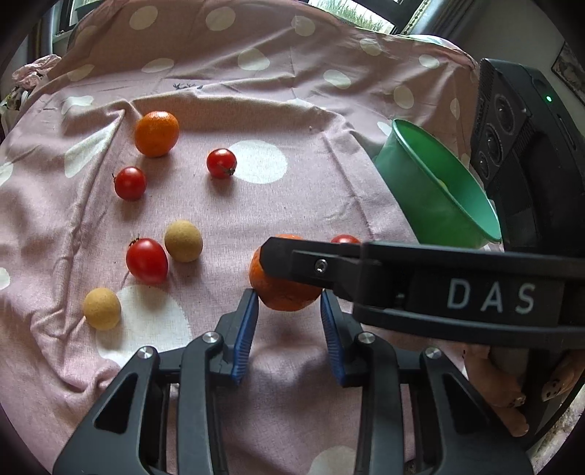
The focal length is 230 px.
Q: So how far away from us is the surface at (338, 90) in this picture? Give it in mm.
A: 410 mm, roughly.
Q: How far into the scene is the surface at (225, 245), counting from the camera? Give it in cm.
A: 16.4 cm, roughly.
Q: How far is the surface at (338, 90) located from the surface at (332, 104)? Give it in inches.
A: Somewhere around 3.1 in.
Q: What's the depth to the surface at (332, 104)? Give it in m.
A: It's 0.374 m away.
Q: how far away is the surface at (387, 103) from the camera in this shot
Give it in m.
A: It's 0.461 m away.
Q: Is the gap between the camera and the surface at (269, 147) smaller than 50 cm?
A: Yes.
